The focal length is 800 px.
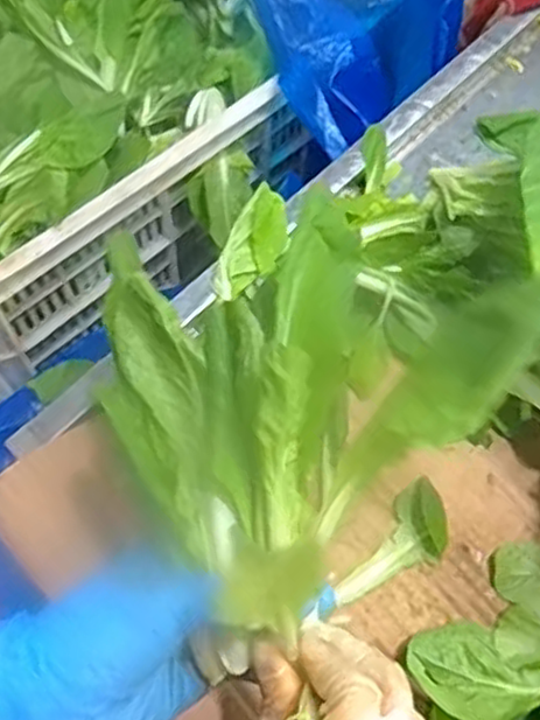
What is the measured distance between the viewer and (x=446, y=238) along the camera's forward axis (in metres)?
0.513

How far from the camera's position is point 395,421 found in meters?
0.319

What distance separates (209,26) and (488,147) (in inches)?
15.24

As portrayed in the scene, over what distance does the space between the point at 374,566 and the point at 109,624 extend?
17.8 centimetres

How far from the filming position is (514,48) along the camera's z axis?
23.77 inches

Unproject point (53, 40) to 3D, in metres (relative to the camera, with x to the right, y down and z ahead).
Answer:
(-0.202, -0.298, 0.734)

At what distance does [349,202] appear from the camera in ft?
1.708

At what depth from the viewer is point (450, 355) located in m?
0.311

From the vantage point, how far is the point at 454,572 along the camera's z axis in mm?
447

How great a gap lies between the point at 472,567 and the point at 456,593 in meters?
0.017

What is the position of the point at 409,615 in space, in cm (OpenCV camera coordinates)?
(7.4, 13.5, 43.5)

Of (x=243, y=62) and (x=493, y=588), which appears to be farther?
(x=243, y=62)

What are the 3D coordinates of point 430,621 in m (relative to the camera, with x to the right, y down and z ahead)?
(0.085, 0.138, 0.434)

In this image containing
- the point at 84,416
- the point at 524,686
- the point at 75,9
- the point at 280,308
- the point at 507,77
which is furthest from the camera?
the point at 75,9

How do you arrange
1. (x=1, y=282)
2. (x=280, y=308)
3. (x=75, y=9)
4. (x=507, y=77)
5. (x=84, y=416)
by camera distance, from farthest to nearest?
(x=75, y=9) > (x=1, y=282) > (x=507, y=77) > (x=84, y=416) > (x=280, y=308)

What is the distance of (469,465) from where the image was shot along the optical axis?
18.47 inches

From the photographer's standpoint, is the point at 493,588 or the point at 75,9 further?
the point at 75,9

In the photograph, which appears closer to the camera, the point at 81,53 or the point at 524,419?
the point at 524,419

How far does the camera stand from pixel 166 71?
0.781 meters

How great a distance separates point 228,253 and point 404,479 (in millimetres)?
171

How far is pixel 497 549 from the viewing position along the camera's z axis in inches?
17.77

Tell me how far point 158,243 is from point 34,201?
14.2 cm

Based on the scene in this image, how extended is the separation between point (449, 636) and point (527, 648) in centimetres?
4.0
